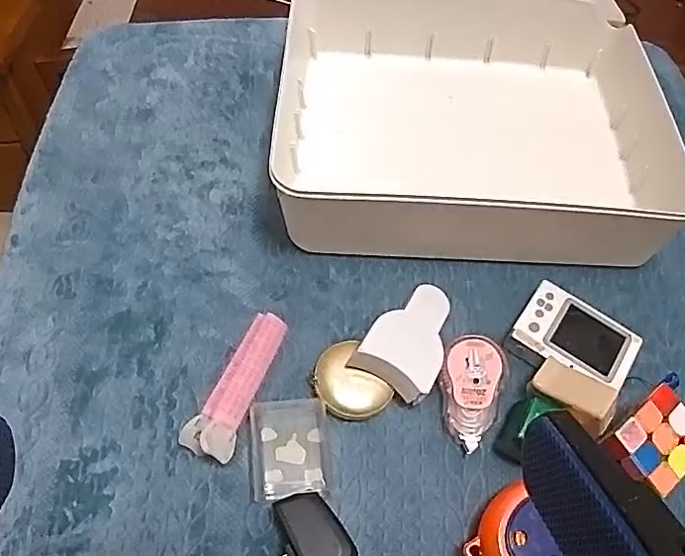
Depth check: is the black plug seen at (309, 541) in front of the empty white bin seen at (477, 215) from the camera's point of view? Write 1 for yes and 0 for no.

1

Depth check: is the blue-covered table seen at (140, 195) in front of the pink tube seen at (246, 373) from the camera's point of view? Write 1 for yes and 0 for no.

0

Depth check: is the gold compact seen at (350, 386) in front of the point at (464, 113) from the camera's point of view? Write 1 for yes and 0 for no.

1

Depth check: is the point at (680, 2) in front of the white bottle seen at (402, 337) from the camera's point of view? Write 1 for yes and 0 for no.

0

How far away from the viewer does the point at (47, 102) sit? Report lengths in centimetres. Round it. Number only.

105

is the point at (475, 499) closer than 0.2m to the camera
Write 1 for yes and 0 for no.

0

